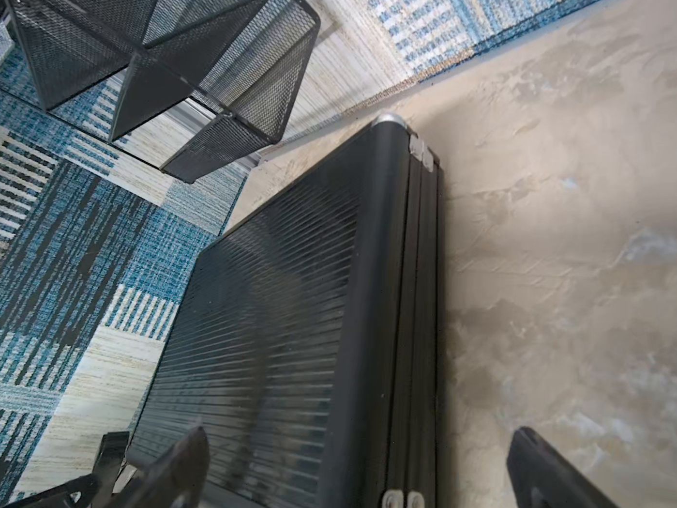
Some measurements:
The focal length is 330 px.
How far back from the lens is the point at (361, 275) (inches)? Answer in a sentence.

Judging by eye, the point at (361, 275) is 5.9 inches from the camera.

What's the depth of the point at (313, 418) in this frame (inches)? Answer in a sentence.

The point at (313, 418) is at a depth of 5.5 inches.

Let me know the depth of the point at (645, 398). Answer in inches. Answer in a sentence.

The point at (645, 398) appears at a camera distance of 4.2 inches.

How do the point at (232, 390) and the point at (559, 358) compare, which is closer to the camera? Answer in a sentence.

Looking at the point at (232, 390) and the point at (559, 358), the camera sits closer to the point at (559, 358).

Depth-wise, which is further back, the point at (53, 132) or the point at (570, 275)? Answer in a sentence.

Of the two, the point at (53, 132) and the point at (570, 275), the farther is the point at (53, 132).

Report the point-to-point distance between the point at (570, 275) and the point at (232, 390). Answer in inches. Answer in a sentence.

The distance separating the point at (570, 275) and the point at (232, 390) is roughly 7.7 inches.

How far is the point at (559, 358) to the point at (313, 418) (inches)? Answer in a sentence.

Taking depth into account, the point at (559, 358) and the point at (313, 418) are 4.2 inches apart.

